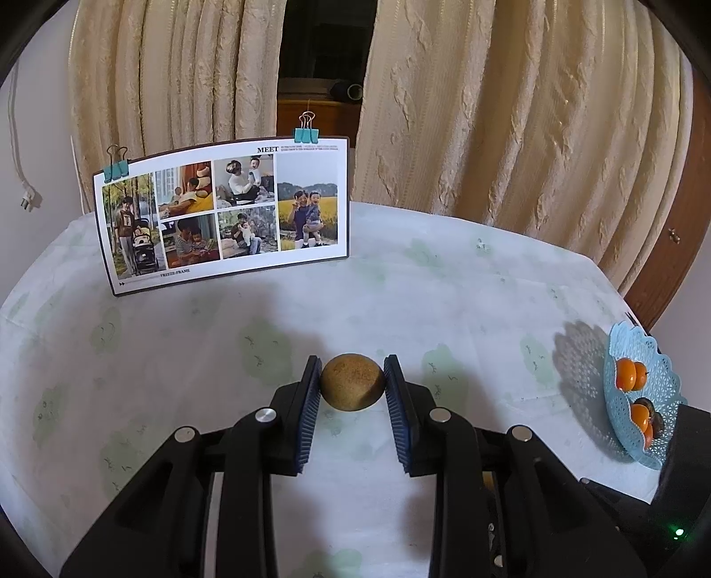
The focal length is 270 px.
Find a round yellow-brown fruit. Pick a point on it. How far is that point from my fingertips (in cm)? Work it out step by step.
Where the fingertips would meet: at (352, 364), depth ≈ 13.1 cm
Round yellow-brown fruit: at (351, 380), depth ≈ 10.8 cm
Ahead = object depth - fingertip depth = 10.8 - 13.1 = -2.3 cm
Right of the fingertips ≈ 0.0 cm
Down from the fingertips ≈ 0.1 cm
Total distance = √(ahead² + right² + down²) = √((-2.3)² + 0.0² + 0.1²) = 2.3 cm
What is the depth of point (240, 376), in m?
0.19
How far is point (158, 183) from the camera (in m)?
0.21
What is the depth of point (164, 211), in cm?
22.3
